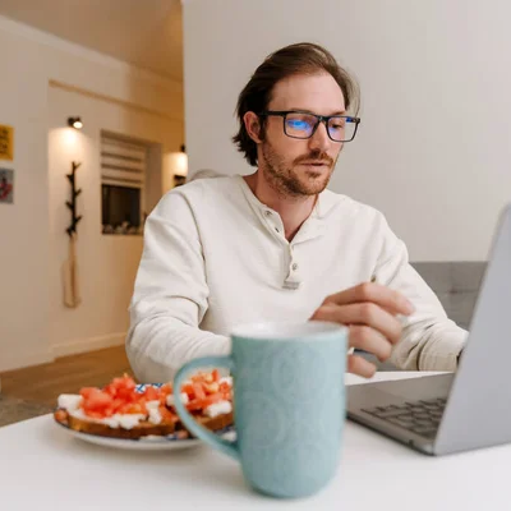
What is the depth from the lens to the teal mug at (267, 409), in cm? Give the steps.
Opposite edges: (265, 323), (265, 495)
True span across the line of sight ≈ 12.8 cm
Apparent span = 495 - 323 = 172 px
Focal length ≈ 540 px
Distance = focal length × true span / apparent span = 540 × 12.8 / 172 = 40.2 cm
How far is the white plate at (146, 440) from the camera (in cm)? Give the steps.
Opposite edges: (56, 404), (234, 438)
True span across the line of sight ≈ 16.5 cm
Apparent span = √((234 - 56)² + (438 - 404)²) = 181 px
Distance = focal length × true span / apparent span = 540 × 16.5 / 181 = 49.2 cm
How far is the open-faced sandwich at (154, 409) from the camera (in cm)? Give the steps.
Opposite edges: (54, 411), (232, 404)
True span across the line of sight ≈ 17.6 cm
Apparent span = √((232 - 54)² + (411 - 404)²) = 178 px
Distance = focal length × true span / apparent span = 540 × 17.6 / 178 = 53.4 cm
